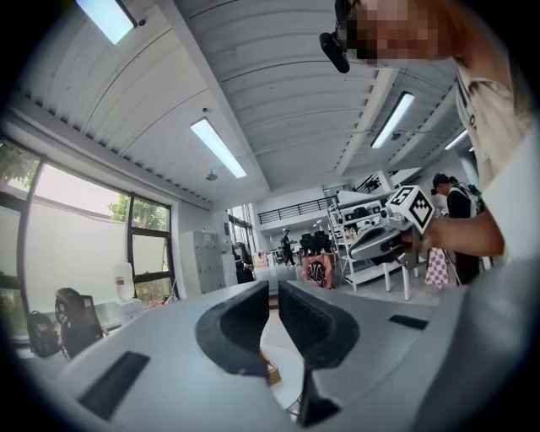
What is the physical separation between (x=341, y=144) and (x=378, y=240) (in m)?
2.83

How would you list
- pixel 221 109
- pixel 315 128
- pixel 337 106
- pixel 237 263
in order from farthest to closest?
pixel 237 263, pixel 315 128, pixel 337 106, pixel 221 109

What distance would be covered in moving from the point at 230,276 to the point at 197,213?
1929 mm

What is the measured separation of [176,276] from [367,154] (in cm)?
532.5

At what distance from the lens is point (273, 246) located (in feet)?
17.53

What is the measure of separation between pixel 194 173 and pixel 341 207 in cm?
332.4

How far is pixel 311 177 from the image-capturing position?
133.36 inches

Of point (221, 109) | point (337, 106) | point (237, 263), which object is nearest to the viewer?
point (221, 109)

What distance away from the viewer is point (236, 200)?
3.59 m

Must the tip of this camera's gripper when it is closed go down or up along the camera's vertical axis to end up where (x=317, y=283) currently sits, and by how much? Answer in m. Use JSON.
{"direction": "down", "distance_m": 1.299}

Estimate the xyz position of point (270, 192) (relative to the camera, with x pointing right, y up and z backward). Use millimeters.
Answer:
(-40, 698, -3477)

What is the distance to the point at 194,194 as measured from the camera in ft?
9.85

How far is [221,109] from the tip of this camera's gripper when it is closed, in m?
1.64

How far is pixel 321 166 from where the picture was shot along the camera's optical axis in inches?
117.78

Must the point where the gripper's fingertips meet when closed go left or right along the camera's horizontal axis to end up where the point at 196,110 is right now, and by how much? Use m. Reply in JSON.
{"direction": "left", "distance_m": 0.900}

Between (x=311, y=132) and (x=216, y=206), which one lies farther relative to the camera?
(x=216, y=206)

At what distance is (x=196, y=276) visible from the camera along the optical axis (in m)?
2.11

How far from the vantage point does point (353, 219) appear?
263.2 cm

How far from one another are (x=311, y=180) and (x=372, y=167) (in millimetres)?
1950

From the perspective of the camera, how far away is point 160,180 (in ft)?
6.62

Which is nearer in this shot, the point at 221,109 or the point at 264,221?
the point at 221,109

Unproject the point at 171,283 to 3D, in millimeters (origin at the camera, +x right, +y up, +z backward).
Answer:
(-2127, -1404, -2117)

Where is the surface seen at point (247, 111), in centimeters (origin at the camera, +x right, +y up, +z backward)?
(-31.0, 136.0, -133.8)

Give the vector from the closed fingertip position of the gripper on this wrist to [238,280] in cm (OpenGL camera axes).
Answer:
(-102.6, -185.1, -347.0)

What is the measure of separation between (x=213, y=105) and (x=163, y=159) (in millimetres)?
1300

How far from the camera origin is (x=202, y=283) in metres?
2.16

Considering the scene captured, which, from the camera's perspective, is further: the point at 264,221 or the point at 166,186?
the point at 264,221
